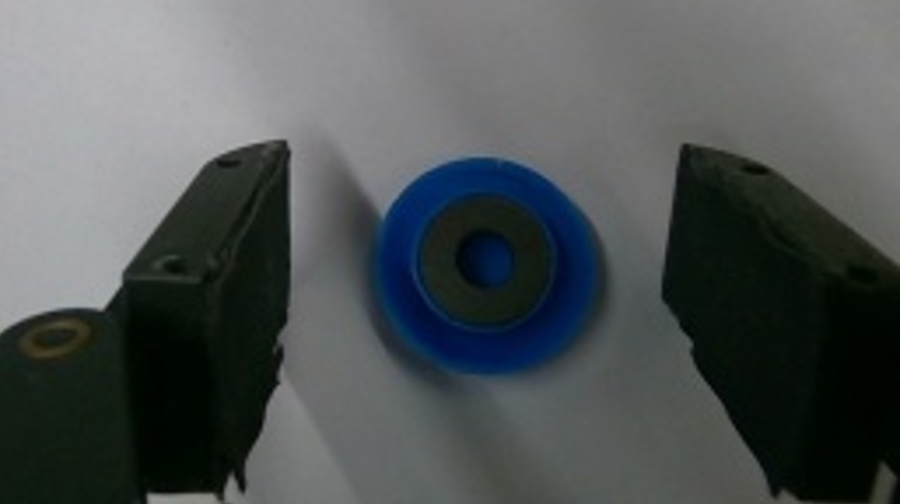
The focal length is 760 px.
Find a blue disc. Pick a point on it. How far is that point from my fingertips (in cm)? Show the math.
Where the fingertips would meet: pixel (465, 184), depth ~ 11.2 cm
Blue disc: pixel (485, 246), depth ~ 10.4 cm
Ahead = object depth - fingertip depth = 10.4 - 11.2 = -0.8 cm
Right of the fingertips ~ 0.2 cm
Down from the fingertips ~ 0.8 cm
Straight-line distance = sqrt(ahead**2 + right**2 + down**2) = sqrt((-0.8)**2 + 0.2**2 + 0.8**2) = 1.1 cm
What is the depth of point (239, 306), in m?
0.072
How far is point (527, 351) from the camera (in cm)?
9.9
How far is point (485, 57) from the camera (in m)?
0.119
